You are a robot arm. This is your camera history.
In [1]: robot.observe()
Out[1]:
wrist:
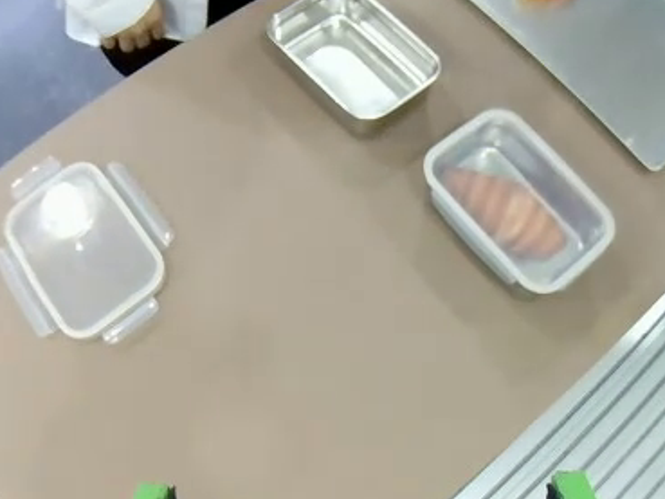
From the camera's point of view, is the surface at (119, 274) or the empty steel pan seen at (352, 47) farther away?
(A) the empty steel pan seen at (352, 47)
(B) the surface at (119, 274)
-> A
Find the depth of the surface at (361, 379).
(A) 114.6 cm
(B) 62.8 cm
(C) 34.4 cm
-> B
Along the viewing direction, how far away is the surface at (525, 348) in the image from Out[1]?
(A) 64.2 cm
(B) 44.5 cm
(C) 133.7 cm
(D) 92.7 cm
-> A
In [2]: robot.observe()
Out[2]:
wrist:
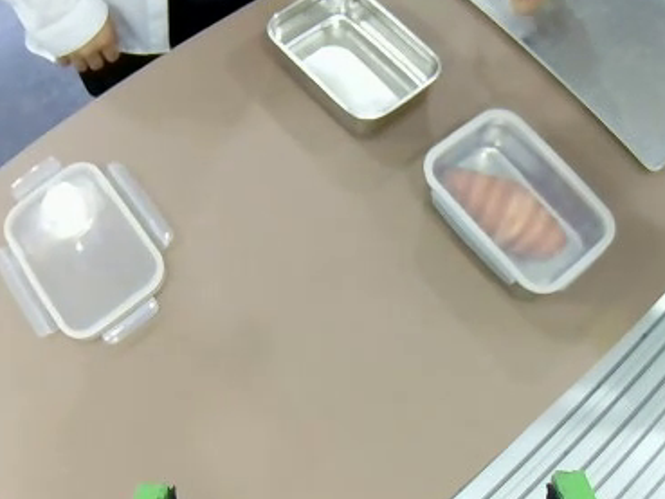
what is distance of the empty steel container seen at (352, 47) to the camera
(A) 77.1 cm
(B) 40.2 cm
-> A
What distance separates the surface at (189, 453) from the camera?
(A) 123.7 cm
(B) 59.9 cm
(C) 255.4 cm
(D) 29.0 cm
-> B
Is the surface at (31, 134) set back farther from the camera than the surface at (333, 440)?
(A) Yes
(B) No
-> A
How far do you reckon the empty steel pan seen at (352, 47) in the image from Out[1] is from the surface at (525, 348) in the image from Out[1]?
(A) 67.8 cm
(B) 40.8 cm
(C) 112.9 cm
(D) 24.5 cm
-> B
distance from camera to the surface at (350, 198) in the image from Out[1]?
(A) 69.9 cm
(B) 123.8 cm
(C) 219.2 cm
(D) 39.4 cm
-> A
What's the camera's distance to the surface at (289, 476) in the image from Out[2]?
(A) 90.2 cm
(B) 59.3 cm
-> B
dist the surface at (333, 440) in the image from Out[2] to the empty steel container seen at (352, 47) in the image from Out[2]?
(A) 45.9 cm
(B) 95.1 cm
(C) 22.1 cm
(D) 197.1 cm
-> A
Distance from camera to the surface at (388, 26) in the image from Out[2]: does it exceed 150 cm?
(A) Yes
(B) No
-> B
